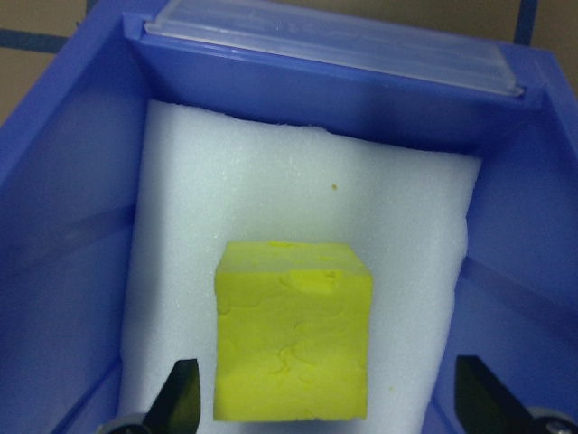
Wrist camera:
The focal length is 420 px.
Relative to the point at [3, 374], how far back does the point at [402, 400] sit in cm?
8.0

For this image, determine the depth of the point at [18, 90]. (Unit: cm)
21.0

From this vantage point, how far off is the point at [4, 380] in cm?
12.7

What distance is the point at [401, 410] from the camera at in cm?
20.7

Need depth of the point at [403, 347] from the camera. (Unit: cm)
20.3

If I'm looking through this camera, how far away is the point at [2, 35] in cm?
20.7

